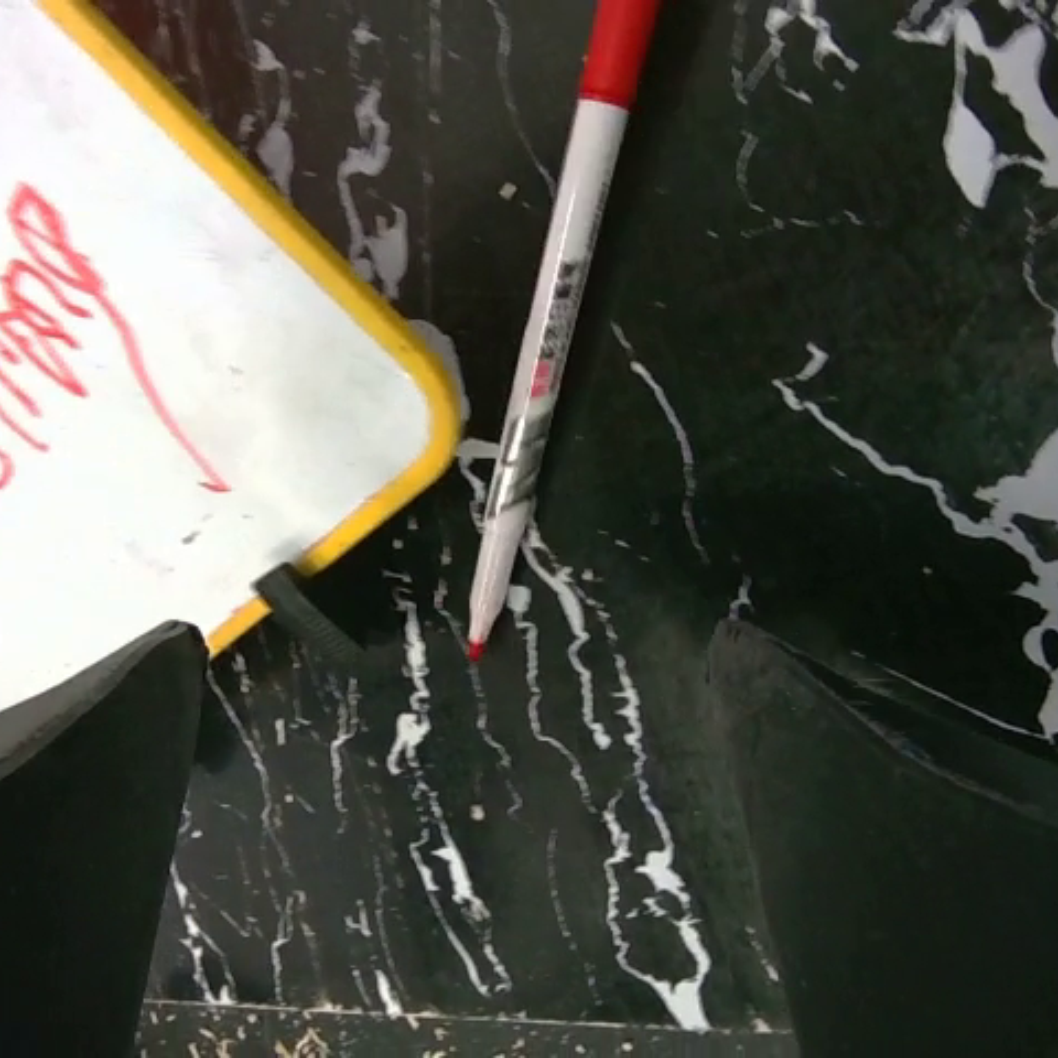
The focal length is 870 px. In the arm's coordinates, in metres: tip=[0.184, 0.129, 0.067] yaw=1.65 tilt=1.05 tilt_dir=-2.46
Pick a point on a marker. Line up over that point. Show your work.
Marker: at (580, 236)
Spot straight below the gripper: (635, 612)
Offset right in the image: about -0.007 m
Offset up in the image: about 0.079 m
Image right, in the arm's axes = (cos(yaw), sin(yaw)) = (cos(1.65), sin(1.65)) = (-0.079, 0.997)
Image up, in the arm's axes = (-sin(yaw), cos(yaw)) = (-0.997, -0.079)
Move = offset right * image right + offset up * image up = -0.007 * (-0.079, 0.997) + 0.079 * (-0.997, -0.079) = (-0.078, -0.013) m
New position = tip + move = (0.184, 0.129) + (-0.078, -0.013) = (0.106, 0.116) m
Length of the move = sqrt((-0.078)^2 + (-0.013)^2) = 0.079 m
Lined up before moving (within 0.02 m)? 0.079 >= 0.02, so no
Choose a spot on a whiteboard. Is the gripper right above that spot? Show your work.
Whiteboard: at (76, 386)
Spot straight below the gripper: (635, 612)
Offset right in the image: about -0.111 m
Offset up in the image: about 0.052 m
Image right, in the arm's axes = (cos(yaw), sin(yaw)) = (cos(1.65), sin(1.65)) = (-0.079, 0.997)
Image up, in the arm's axes = (-sin(yaw), cos(yaw)) = (-0.997, -0.079)
Move = offset right * image right + offset up * image up = -0.111 * (-0.079, 0.997) + 0.052 * (-0.997, -0.079) = (-0.043, -0.115) m
New position = tip + move = (0.184, 0.129) + (-0.043, -0.115) = (0.141, 0.014) m
Length of the move = sqrt((-0.043)^2 + (-0.115)^2) = 0.123 m
Lined up (within 0.02 m)? 0.123 >= 0.02, so no
